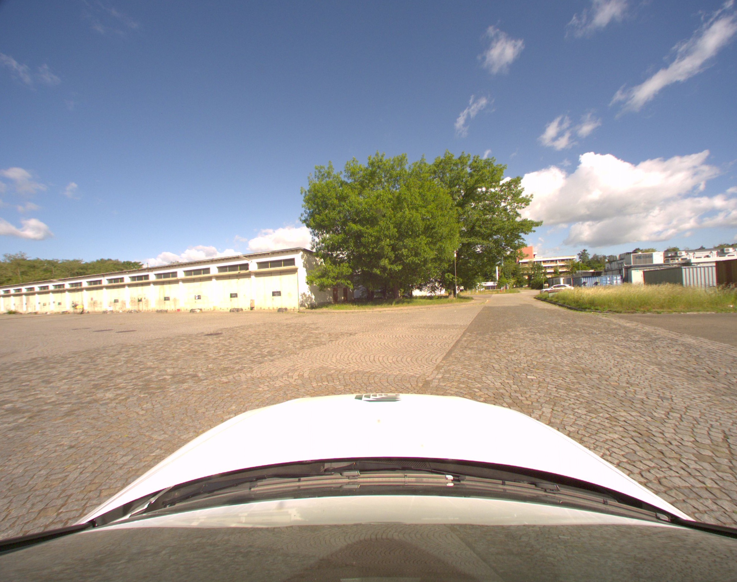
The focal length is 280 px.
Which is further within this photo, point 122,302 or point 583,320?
point 122,302

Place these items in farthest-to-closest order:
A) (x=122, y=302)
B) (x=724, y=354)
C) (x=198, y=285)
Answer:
(x=122, y=302) → (x=198, y=285) → (x=724, y=354)

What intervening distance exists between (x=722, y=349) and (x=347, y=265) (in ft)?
63.3

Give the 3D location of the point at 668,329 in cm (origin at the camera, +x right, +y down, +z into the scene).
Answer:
(947, 127, 887)

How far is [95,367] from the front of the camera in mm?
6395

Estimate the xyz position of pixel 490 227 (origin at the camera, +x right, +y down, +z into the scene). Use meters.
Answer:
(12.85, -6.76, 30.39)

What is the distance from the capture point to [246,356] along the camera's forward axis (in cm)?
689

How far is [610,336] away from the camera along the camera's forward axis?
25.5 ft

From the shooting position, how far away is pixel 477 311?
58.5 ft

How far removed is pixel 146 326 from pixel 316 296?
42.9 ft

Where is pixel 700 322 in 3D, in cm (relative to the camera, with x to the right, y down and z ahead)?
(1139, 114, 962)

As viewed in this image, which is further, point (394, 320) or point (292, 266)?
point (292, 266)

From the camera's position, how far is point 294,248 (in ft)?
82.6

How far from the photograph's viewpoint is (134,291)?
1464 inches

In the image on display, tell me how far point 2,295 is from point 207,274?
64.8 meters

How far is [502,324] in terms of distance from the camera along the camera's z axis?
10794 mm

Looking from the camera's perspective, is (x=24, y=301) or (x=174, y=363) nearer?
(x=174, y=363)

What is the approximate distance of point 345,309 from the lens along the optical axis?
76.2 ft

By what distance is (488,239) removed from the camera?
32.4 meters

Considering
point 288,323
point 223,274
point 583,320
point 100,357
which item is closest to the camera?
point 100,357

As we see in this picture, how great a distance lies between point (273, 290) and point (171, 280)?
16193 millimetres

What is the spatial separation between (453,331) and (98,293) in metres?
54.1

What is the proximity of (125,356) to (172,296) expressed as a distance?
31698 millimetres
